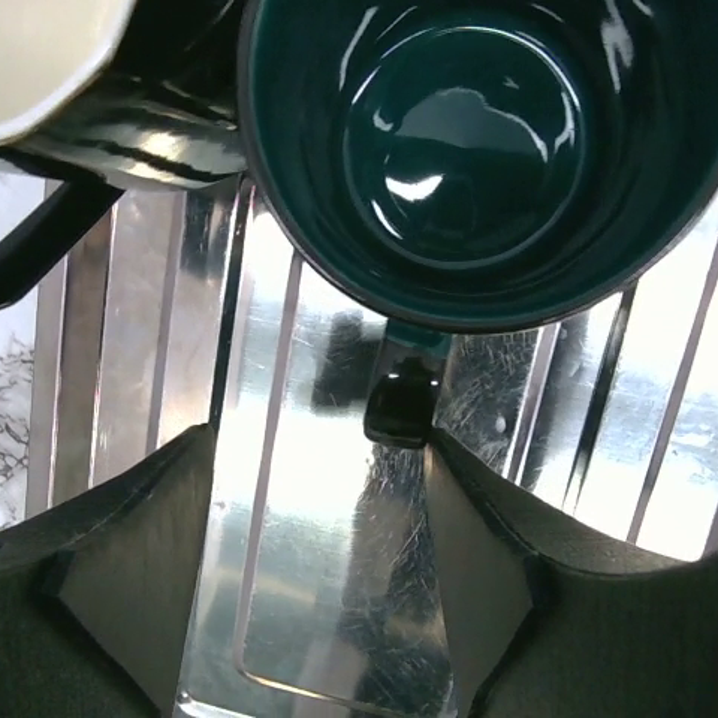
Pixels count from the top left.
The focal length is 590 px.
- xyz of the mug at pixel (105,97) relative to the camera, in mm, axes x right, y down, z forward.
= (-37, -42, 91)
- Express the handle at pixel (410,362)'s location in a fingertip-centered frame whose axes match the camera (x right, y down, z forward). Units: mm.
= (23, -20, -4)
